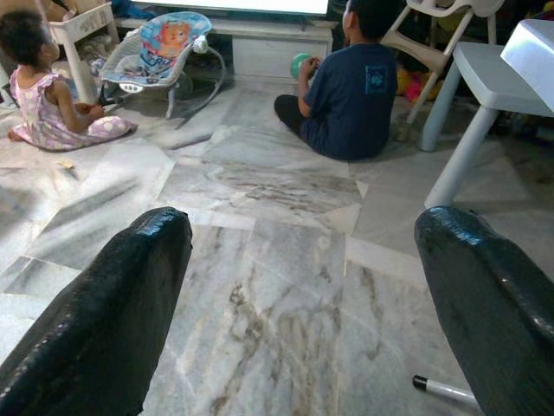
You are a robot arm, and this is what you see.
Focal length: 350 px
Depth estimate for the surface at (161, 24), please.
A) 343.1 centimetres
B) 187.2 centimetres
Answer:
B
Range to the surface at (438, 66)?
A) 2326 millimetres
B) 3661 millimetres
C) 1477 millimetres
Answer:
C
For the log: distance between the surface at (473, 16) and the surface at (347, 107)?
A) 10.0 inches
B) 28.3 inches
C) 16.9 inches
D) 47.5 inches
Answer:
B
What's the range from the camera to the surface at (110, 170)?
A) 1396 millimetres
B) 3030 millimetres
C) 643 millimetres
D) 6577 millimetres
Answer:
A
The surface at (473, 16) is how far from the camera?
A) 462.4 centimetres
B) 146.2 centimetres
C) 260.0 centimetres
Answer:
B
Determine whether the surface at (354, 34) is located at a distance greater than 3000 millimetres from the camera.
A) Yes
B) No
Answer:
B
